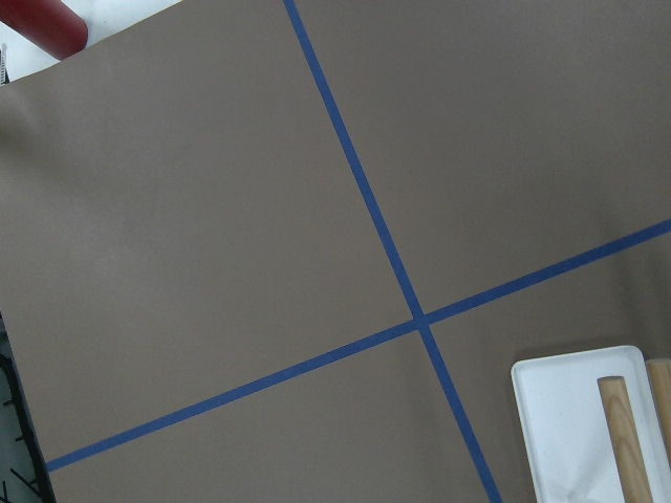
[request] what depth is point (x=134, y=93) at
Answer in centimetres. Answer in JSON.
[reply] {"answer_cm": 51.1}
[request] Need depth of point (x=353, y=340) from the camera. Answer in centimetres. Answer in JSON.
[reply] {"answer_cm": 44.7}
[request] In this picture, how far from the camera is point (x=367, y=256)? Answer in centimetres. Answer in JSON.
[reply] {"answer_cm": 45.4}
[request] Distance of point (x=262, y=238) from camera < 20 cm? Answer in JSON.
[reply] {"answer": false}
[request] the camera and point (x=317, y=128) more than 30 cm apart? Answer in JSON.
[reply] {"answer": true}
